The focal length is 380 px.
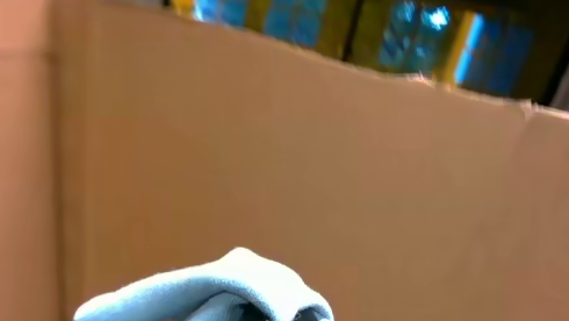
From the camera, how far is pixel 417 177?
58.3cm

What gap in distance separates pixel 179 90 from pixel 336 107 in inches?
9.86

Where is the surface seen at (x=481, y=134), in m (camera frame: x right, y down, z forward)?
(0.286, -0.038, 0.548)

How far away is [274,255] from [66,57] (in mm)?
488

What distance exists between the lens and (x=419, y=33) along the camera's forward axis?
279.3 centimetres

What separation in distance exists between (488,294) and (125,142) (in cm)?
67.7

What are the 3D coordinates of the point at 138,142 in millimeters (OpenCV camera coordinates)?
(-253, -31, 656)

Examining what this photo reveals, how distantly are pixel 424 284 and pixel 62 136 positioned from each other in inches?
27.49

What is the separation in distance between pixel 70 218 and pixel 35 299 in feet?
0.67

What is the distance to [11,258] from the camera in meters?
0.68

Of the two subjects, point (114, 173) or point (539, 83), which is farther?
point (539, 83)

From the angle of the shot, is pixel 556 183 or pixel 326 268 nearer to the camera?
pixel 556 183

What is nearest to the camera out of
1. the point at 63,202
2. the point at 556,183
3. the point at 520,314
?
the point at 556,183

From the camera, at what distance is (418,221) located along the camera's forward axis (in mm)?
606

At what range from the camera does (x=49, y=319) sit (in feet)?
2.76

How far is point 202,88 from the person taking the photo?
0.60 metres

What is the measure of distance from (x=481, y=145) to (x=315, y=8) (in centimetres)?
255.8

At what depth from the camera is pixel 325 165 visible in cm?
60.3

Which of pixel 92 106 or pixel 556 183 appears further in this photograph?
pixel 92 106

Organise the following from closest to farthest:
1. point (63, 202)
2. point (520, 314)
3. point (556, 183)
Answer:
point (556, 183) < point (520, 314) < point (63, 202)

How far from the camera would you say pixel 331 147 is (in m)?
0.59

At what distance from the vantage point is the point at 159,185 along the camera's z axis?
67.6 centimetres

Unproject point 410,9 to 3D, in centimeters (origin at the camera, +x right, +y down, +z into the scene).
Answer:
(90.6, -107.8, 275.7)
